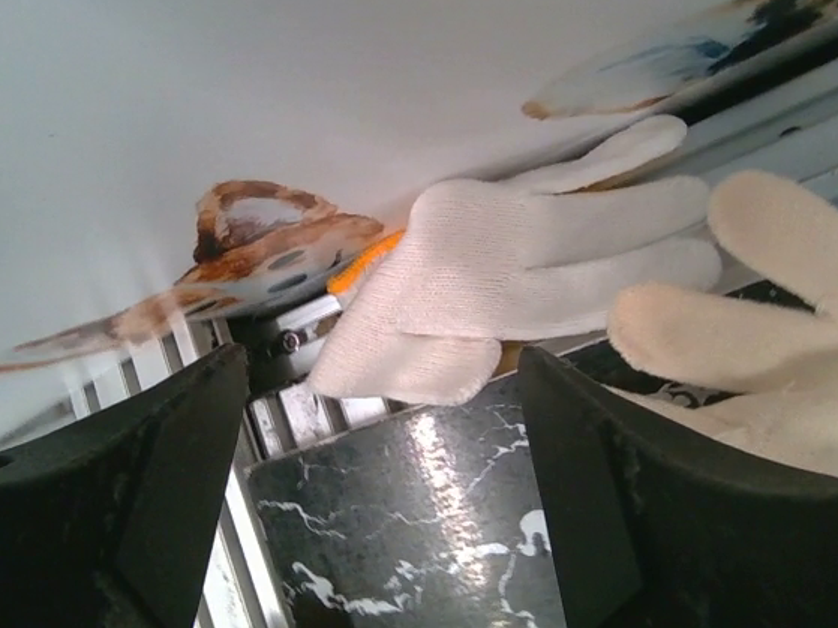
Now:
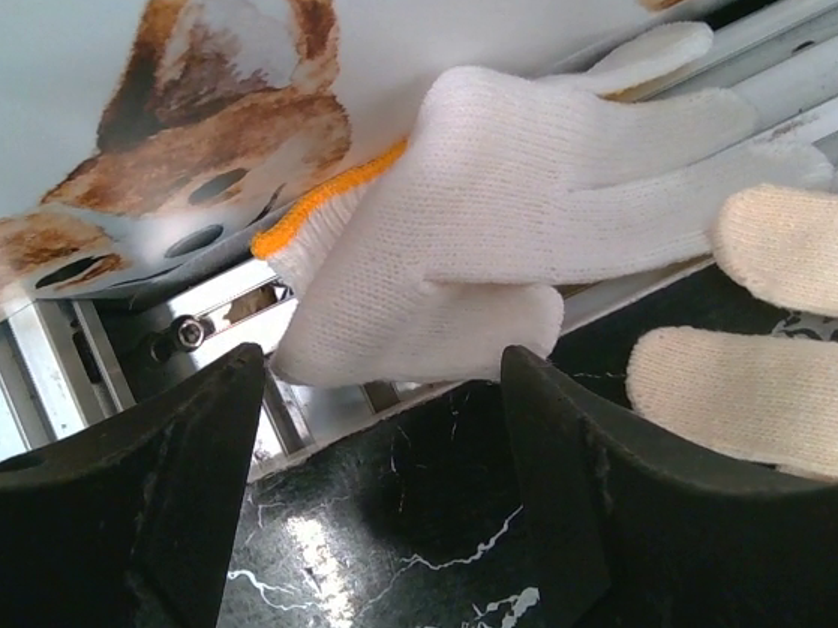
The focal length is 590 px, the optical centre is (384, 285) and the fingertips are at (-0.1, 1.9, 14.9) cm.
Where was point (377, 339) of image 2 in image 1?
[368, 370]
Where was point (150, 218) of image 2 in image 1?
[245, 279]
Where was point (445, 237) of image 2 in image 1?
[417, 305]
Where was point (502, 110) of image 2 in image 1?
[467, 214]
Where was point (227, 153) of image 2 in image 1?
[282, 248]
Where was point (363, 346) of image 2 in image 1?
[359, 374]
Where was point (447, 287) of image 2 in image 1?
[419, 338]
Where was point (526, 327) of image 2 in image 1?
[469, 372]
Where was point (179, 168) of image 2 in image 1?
[252, 259]
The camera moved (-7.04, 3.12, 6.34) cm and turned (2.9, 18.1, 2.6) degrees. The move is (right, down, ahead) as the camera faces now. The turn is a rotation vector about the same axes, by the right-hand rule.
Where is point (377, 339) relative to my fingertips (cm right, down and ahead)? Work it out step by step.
Same point in image 1: (368, 370)
Lens distortion: small
Corrected for the turn = (368, 370) rotated by (-2.9, -18.1, -2.6) degrees = (177, 412)
Parallax in x = 177 − 377 = -200 px
Pixels from centre = 177 − 384 = -207 px
Depth = (focal length × move right − pixels from centre × move ahead) ÷ parallax = (590 × (-7.04) − (-207) × 6.34) ÷ (-200) = (-4153.6 − (-1312.38)) ÷ (-200) = -2841.22 ÷ (-200) = 14.2 cm
Right of the camera = (x − centre x) × depth ÷ focal length = (377 − 384) × 14.2 ÷ 590 = -0.2 cm
Down from the camera = (y − centre y) × depth ÷ focal length = (339 − 285) × 14.2 ÷ 590 = 1.3 cm
From the fingertips = (right, down, depth) − fingertips = (-0.2, 1.3, 14.2) − (-0.1, 1.9, 14.9) = (-0.1, -0.6, -0.7) cm
Is that point where the fingertips would close? yes
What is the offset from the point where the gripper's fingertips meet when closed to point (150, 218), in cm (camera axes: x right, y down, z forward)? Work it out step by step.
Same point in image 1: (245, 279)
Lens distortion: small
Corrected for the turn = (245, 279) rotated by (-2.9, -18.1, -2.6) degrees = (25, 322)
Parallax in x = 25 − 150 = -125 px
Pixels from centre = 25 − 384 = -359 px
Depth = (focal length × move right − pixels from centre × move ahead) ÷ parallax = (590 × (-7.04) − (-359) × 6.34) ÷ (-125) = (-4153.6 − (-2276.06)) ÷ (-125) = -1877.54 ÷ (-125) = 15.0 cm
Right of the camera = (x − centre x) × depth ÷ focal length = (150 − 384) × 15.0 ÷ 590 = -5.9 cm
Down from the camera = (y − centre y) × depth ÷ focal length = (218 − 285) × 15.0 ÷ 590 = -1.7 cm
From the fingertips = (right, down, depth) − fingertips = (-5.9, -1.7, 15.0) − (-0.1, 1.9, 14.9) = (-5.8, -3.6, 0.1) cm
Is that point where the fingertips would close? no
